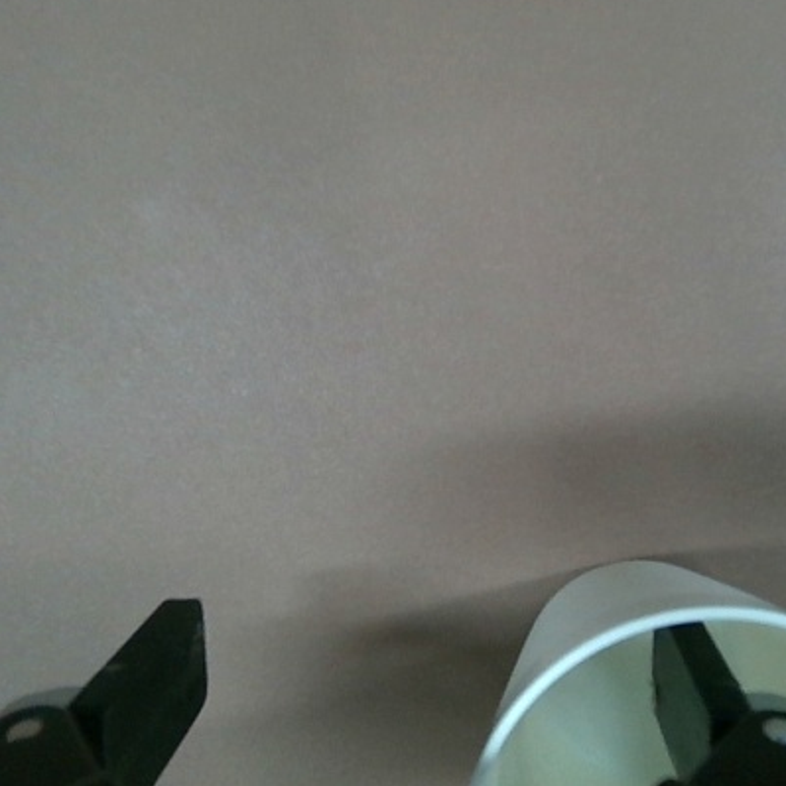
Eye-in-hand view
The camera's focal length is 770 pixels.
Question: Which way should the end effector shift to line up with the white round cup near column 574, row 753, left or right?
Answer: Right, that's it.

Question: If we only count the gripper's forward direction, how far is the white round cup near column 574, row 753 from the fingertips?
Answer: Roughly 2 cm ahead of the tips.

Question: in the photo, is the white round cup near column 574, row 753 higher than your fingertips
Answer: No.

